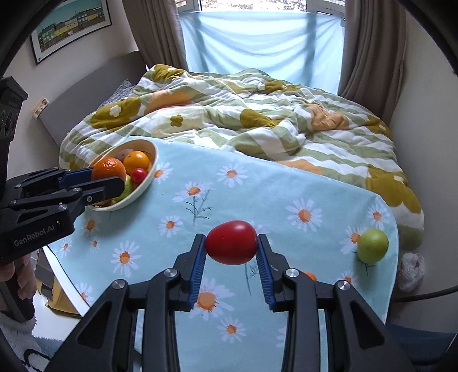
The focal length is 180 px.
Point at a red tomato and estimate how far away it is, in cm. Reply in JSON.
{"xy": [231, 243], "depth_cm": 10.5}
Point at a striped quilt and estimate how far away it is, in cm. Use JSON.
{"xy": [248, 112], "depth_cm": 67.4}
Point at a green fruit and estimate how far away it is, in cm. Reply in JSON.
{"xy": [372, 243], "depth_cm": 17.4}
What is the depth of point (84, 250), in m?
0.252
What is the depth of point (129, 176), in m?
0.287
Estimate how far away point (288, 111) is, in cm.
73.9
